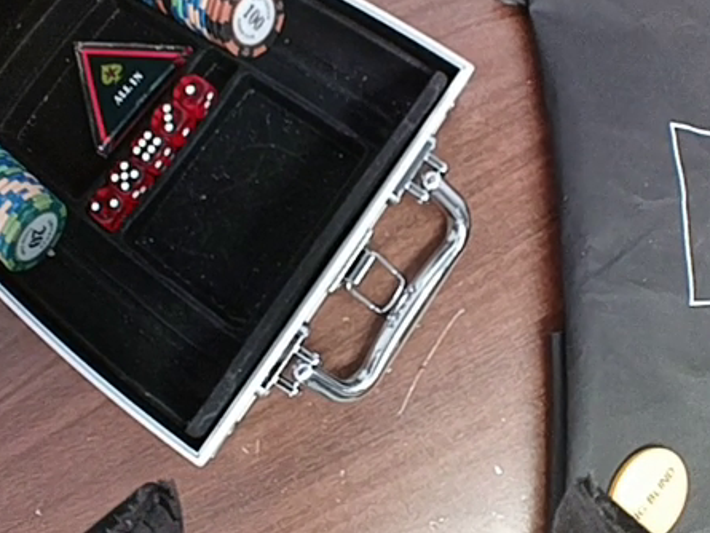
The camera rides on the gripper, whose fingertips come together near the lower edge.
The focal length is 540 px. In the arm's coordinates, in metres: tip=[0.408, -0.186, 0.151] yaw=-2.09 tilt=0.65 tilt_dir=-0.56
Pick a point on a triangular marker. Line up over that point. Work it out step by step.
Triangular marker: pixel (120, 74)
Going straight down, the gripper lands at: (364, 425)
Offset right in the image ≈ -0.122 m
Offset up in the image ≈ 0.165 m
Image right, in the arm's axes = (cos(yaw), sin(yaw)) = (cos(-2.09), sin(-2.09)) = (-0.496, -0.868)
Image up, in the arm's axes = (-sin(yaw), cos(yaw)) = (0.868, -0.496)
Move = offset right × image right + offset up × image up = -0.122 × (-0.496, -0.868) + 0.165 × (0.868, -0.496) = (0.204, 0.024) m
Goal = tip + move = (0.408, -0.186) + (0.204, 0.024) = (0.612, -0.162) m
Length of the move = √(0.204² + 0.024²) = 0.205 m
Lined up to begin with (within 0.02 m)? 0.205 ≥ 0.02, so no
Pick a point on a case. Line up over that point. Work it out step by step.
Case: pixel (184, 313)
Going straight down, the gripper lands at: (364, 425)
Offset right in the image ≈ -0.080 m
Offset up in the image ≈ 0.049 m
Image right, in the arm's axes = (cos(yaw), sin(yaw)) = (cos(-2.09), sin(-2.09)) = (-0.496, -0.868)
Image up, in the arm's axes = (-sin(yaw), cos(yaw)) = (0.868, -0.496)
Move = offset right × image right + offset up × image up = -0.080 × (-0.496, -0.868) + 0.049 × (0.868, -0.496) = (0.082, 0.045) m
Goal = tip + move = (0.408, -0.186) + (0.082, 0.045) = (0.490, -0.141) m
Length of the move = √(0.082² + 0.045²) = 0.094 m
Lined up to begin with (within 0.02 m)? 0.094 ≥ 0.02, so no
